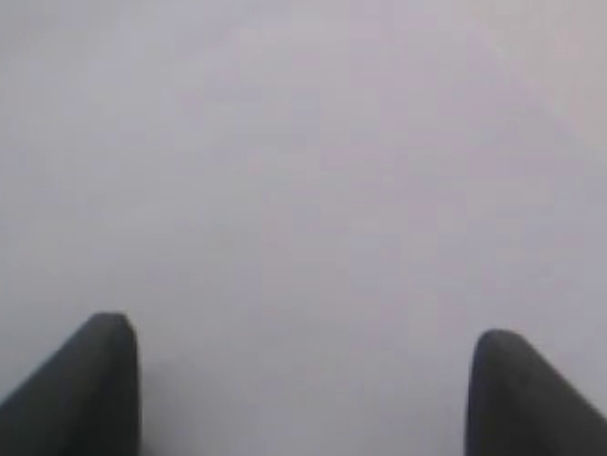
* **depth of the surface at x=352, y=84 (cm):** 14.8
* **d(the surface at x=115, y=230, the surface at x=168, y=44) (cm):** 3.3
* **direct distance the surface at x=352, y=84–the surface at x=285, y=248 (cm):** 3.1
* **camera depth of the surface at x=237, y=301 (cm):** 13.5
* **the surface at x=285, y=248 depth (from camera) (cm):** 13.8
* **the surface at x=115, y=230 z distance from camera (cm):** 13.8
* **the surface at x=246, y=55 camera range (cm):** 14.8
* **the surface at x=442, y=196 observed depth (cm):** 14.2
